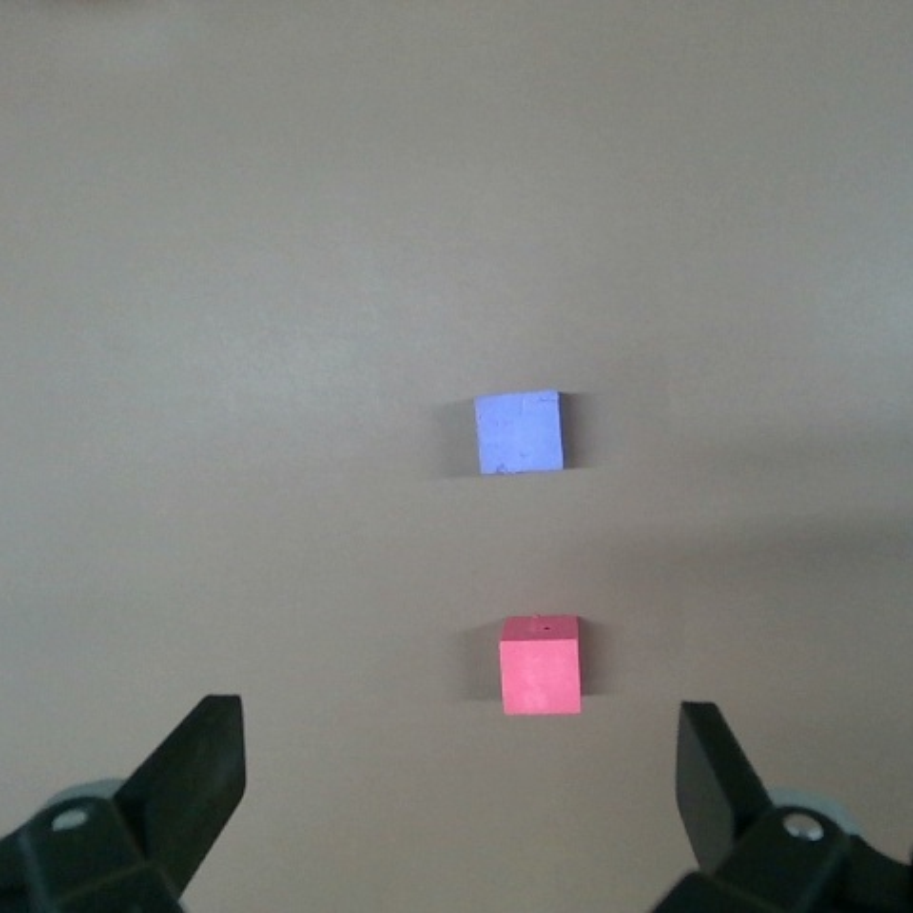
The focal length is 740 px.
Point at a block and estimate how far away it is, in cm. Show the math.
Location: (537, 647)
Edges: (541, 617), (541, 714)
Span in pixels = 714 - 617 = 97 px
True span ≈ 7.6 cm
Distance = focal length × true span / span in pixels = 740 × 7.6 / 97 = 58.0 cm
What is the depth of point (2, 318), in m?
0.63
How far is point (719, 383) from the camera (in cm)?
59.1
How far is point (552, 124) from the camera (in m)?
0.58
